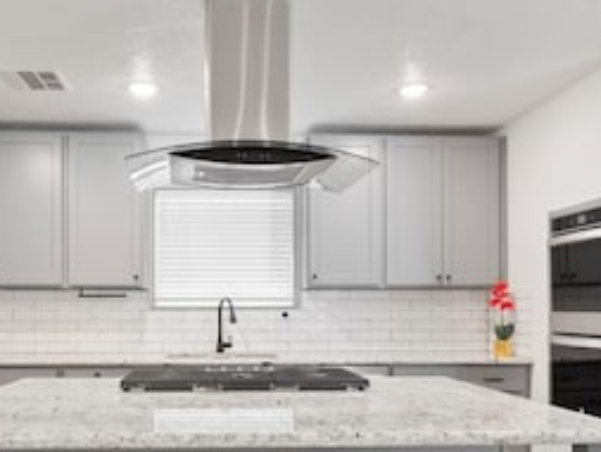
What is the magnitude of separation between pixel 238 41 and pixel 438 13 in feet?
3.32

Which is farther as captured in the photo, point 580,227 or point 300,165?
point 580,227

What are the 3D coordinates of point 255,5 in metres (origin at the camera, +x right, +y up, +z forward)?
(-0.18, 0.81, 2.91)

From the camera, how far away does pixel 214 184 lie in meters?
3.18

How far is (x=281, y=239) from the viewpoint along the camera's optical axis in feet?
18.0

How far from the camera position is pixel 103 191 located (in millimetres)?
5030

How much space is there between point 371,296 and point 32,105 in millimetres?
2686

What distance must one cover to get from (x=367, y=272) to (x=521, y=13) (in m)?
2.25

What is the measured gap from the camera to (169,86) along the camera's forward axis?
14.1ft

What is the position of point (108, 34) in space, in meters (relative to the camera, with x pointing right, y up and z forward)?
(-0.90, 0.87, 3.50)

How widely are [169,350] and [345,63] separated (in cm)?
243

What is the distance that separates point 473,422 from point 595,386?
2.46m

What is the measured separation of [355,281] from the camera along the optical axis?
5.23 metres

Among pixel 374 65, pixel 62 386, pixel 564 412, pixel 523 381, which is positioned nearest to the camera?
pixel 564 412

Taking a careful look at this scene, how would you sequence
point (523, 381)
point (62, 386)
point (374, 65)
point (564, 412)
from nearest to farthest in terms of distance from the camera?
point (564, 412)
point (62, 386)
point (374, 65)
point (523, 381)

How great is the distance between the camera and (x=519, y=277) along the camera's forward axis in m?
5.16

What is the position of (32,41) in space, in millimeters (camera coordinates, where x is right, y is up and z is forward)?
(-1288, 864, 3557)

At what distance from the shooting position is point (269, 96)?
279cm

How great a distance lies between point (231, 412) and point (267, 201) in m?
3.54

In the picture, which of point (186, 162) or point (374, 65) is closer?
point (186, 162)

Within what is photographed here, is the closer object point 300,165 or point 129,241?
point 300,165

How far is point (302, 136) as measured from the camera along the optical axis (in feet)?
17.6

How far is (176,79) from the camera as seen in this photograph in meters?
4.17
